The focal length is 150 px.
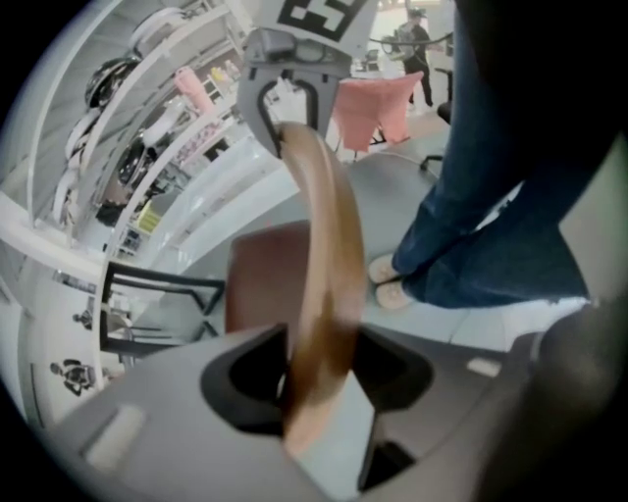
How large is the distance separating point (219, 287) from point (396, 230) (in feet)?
3.842

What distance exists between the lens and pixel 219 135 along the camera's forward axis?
126.7 centimetres

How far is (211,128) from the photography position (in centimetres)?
120.2

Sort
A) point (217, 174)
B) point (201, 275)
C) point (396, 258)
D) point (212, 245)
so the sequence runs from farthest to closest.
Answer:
point (212, 245)
point (201, 275)
point (217, 174)
point (396, 258)

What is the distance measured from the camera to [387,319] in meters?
0.626

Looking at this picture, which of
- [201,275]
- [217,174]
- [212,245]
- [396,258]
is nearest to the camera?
[396,258]

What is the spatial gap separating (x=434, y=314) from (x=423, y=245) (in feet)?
1.363

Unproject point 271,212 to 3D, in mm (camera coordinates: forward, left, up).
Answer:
(1052, 326, 291)

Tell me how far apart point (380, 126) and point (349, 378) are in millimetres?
1586

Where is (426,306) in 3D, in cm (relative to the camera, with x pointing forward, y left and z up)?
(58.3, -53.0, -26.4)

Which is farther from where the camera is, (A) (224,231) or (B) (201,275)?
(A) (224,231)

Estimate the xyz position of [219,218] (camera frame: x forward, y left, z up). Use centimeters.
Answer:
(152.1, 111.6, 38.7)

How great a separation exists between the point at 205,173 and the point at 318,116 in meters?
1.441

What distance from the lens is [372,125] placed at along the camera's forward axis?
31.62 inches

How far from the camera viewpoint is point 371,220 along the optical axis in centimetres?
81.9

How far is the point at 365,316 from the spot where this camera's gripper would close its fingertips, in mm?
660

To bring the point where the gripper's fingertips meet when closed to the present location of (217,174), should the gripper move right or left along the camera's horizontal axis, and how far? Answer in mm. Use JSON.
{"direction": "left", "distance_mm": 752}

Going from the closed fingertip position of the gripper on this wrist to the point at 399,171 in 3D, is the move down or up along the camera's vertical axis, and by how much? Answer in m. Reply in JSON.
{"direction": "up", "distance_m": 0.603}

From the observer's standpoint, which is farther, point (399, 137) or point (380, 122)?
point (399, 137)

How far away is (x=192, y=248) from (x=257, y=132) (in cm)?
186.4

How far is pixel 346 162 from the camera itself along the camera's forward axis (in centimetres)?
135.8

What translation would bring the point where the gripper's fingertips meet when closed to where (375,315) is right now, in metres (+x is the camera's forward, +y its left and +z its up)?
(0.542, -0.282, -0.257)

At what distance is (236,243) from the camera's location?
0.467m

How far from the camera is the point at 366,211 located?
84.5 cm

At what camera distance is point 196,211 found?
0.852 m

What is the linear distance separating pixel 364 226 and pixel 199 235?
177.6 centimetres

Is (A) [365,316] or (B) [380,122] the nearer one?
(A) [365,316]
